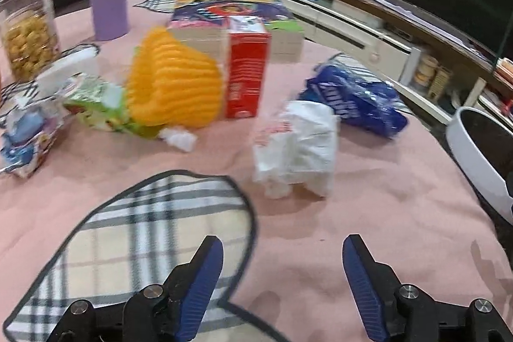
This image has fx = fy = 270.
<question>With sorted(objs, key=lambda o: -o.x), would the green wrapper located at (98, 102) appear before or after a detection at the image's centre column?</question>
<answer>after</answer>
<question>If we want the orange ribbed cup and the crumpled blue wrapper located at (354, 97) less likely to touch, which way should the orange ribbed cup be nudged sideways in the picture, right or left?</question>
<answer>left</answer>
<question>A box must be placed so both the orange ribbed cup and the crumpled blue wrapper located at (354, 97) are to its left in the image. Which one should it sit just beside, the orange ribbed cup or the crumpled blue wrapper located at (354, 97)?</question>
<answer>the crumpled blue wrapper</answer>
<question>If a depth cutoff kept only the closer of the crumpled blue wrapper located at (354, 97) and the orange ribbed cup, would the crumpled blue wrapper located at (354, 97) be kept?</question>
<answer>no</answer>
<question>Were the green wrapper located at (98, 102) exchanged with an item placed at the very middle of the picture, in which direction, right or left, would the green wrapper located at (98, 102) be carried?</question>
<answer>right</answer>
